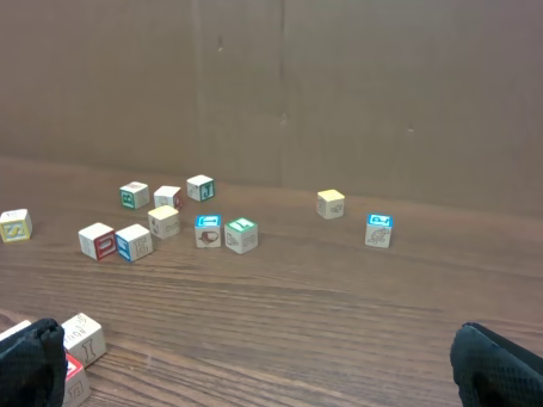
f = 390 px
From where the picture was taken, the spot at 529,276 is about 0.43 m away.
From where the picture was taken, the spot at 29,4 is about 0.66 m away.
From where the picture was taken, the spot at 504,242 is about 0.49 m away.
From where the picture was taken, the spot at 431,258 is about 0.46 m away.
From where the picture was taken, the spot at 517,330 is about 0.35 m away.
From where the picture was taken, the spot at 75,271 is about 0.44 m away.
